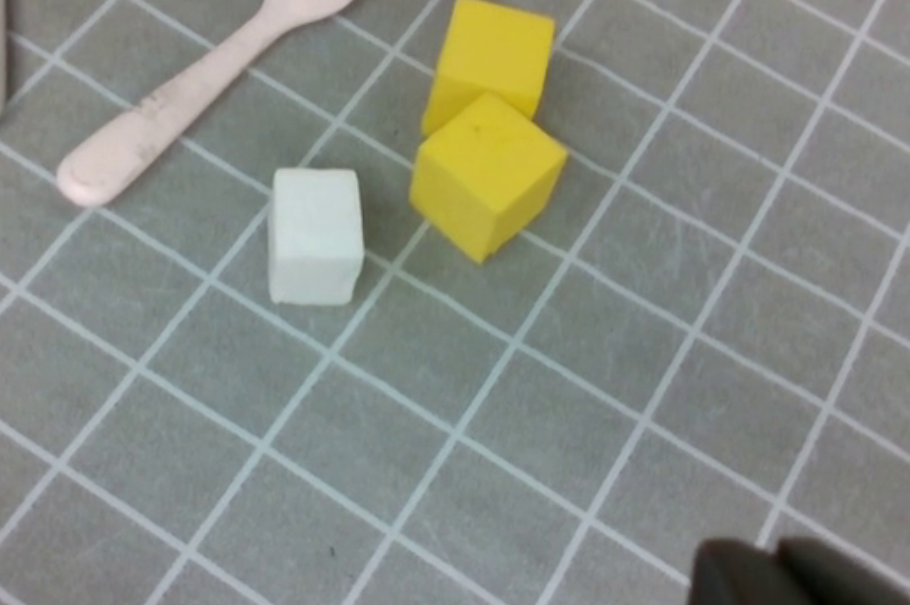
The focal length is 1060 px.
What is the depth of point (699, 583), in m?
0.11
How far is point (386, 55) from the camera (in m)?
0.41
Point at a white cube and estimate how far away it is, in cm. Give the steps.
Position in the image: (317, 203)
Endpoints: (315, 169), (315, 305)
Apparent span = 305 − 169 = 136 px
Physical span ≈ 4.6 cm
Distance = focal length × physical span / apparent span = 1060 × 4.6 / 136 = 35.9 cm
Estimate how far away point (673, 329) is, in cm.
37.3
